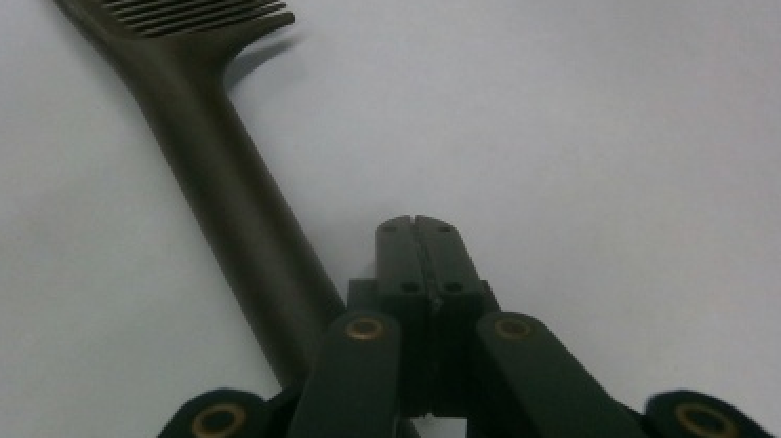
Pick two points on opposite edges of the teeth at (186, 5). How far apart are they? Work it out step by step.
Real size ≈ 4.5 cm
Edges: (104, 5), (283, 5)
Apparent size = 283 - 104 = 179 px
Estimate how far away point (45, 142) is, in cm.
10.7
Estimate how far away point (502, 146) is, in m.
0.132
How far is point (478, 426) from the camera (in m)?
0.073
